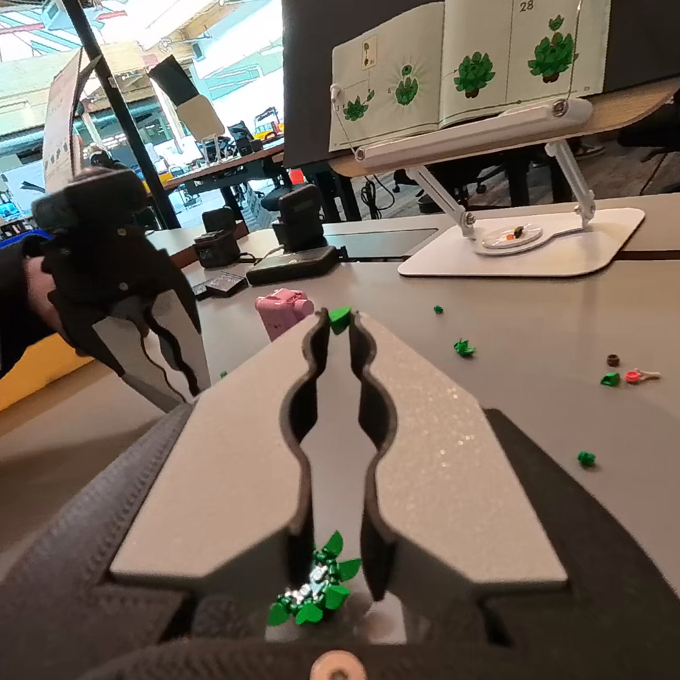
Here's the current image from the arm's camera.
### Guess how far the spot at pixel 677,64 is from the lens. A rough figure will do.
31cm

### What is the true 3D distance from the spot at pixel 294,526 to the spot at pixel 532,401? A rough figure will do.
26cm

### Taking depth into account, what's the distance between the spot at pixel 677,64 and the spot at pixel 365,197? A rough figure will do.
197cm

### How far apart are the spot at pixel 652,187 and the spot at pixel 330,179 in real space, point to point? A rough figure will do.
177cm

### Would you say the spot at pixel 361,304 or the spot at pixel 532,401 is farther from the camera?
The spot at pixel 361,304

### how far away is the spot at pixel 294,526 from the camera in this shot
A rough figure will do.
7cm

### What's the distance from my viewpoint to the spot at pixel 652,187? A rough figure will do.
256cm

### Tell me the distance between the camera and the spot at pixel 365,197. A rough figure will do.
221cm

